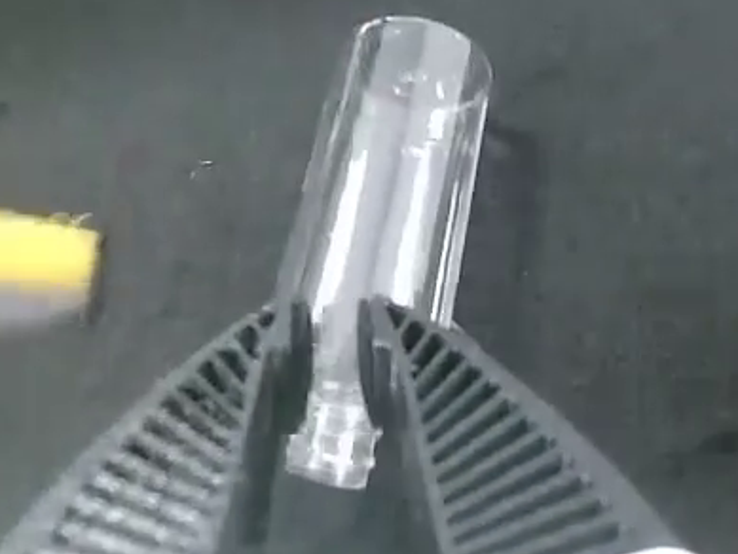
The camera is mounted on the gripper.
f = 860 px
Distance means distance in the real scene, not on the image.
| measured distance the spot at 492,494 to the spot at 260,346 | 1.6in |
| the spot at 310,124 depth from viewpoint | 10.3in |
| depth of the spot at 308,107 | 10.4in |
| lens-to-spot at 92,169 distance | 11.0in |
